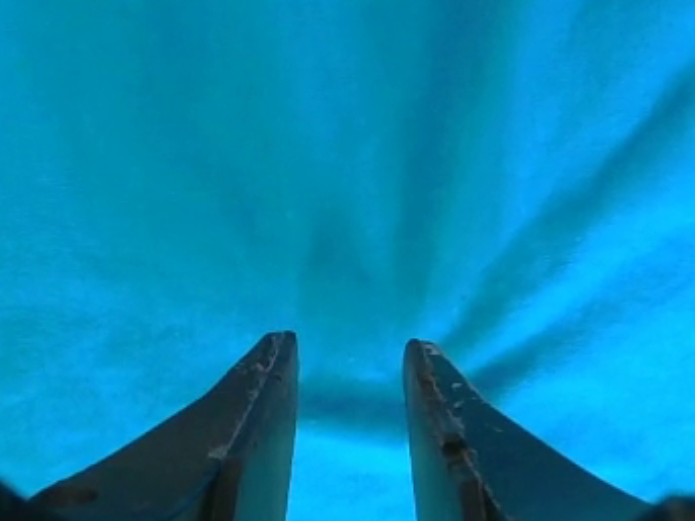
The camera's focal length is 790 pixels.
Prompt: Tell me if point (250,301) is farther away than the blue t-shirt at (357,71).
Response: yes

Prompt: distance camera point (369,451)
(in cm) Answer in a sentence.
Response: In this image, the depth of point (369,451) is roughly 17.2 centimetres.

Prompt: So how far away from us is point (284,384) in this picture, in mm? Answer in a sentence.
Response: Point (284,384) appears at a camera distance of 124 millimetres.

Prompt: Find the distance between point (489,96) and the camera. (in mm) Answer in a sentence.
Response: The range from the camera to point (489,96) is 131 millimetres.

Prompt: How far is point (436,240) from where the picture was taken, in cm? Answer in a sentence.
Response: Measured from the camera, point (436,240) is 14.5 centimetres away.

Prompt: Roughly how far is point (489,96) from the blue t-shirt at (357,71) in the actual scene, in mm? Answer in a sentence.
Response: As the crow flies, point (489,96) to the blue t-shirt at (357,71) is 22 millimetres.

